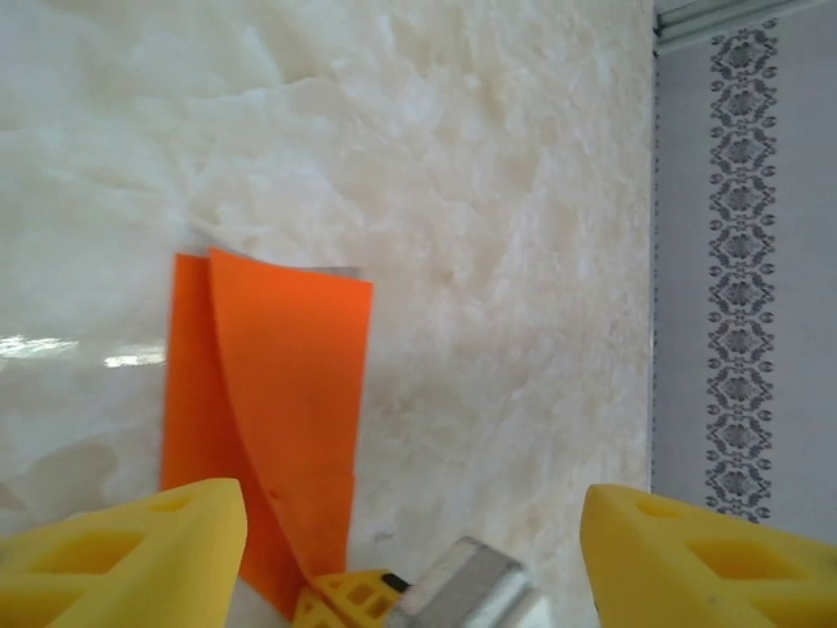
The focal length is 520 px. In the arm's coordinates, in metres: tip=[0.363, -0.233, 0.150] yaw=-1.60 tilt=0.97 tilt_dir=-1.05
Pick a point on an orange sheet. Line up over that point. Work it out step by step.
Orange sheet: at (268, 339)
Going straight down, the gripper lands at: (115, 412)
Gap right in the picture ≈ 0.060 m
Gap up in the picture ≈ 0.024 m
Picture right, in the arm's axes = (cos(yaw), sin(yaw)) = (cos(-1.60), sin(-1.60)) = (-0.029, -1.000)
Picture up, in the arm's axes = (-sin(yaw), cos(yaw)) = (1.000, -0.029)
Move = gap right × picture right + gap up × picture up = 0.060 × (-0.029, -1.000) + 0.024 × (1.000, -0.029) = (0.022, -0.061) m
Target = tip + move = (0.363, -0.233) + (0.022, -0.061) = (0.385, -0.294) m
Distance to move = √(0.022² + (-0.061)²) = 0.065 m
Lined up already (within 0.02 m)? 0.065 ≥ 0.02, so no
